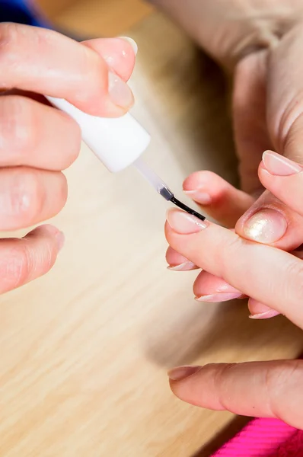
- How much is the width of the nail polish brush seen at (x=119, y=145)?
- ~1.6cm
